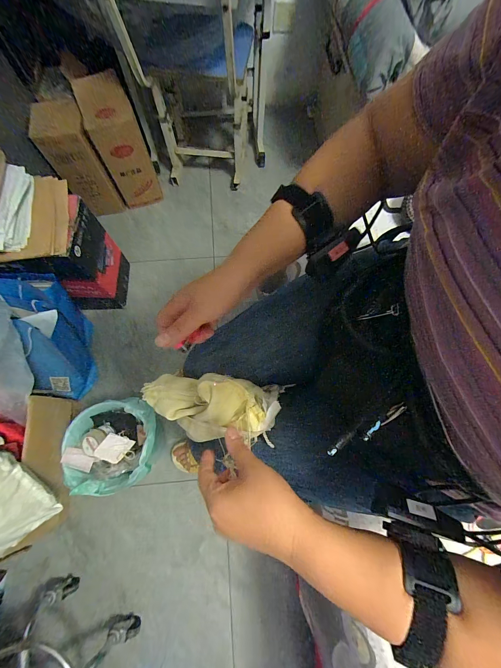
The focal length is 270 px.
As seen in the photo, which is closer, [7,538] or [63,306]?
[7,538]

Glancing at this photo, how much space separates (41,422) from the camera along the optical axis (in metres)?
0.714

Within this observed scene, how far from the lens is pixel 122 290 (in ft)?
3.360

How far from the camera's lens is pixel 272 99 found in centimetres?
128.0

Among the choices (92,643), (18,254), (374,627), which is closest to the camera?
(374,627)

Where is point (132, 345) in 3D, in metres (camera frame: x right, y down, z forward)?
(-0.454, 0.045, 1.040)

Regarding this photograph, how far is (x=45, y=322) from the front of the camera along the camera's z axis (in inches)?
31.82

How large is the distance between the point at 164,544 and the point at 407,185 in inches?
41.37

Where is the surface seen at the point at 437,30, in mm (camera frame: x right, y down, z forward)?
(466, -754, 673)

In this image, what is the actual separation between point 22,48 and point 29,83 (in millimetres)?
86

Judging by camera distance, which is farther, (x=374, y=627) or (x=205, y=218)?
(x=205, y=218)

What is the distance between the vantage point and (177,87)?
106.4 centimetres

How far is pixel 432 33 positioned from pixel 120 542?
1.621 m

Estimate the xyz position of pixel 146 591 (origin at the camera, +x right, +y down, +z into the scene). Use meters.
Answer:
(-0.300, 0.741, 0.781)

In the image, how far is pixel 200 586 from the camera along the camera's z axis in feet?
2.582

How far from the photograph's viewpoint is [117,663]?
0.710 m

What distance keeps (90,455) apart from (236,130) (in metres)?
1.209

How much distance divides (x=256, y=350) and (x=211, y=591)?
822 mm

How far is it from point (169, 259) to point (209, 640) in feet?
4.086

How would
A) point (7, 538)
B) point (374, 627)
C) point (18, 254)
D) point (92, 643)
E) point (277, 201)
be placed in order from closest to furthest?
1. point (374, 627)
2. point (277, 201)
3. point (7, 538)
4. point (18, 254)
5. point (92, 643)

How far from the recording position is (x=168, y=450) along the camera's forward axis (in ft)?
2.872

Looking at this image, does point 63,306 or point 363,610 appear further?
point 63,306

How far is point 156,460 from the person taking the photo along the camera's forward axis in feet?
2.836
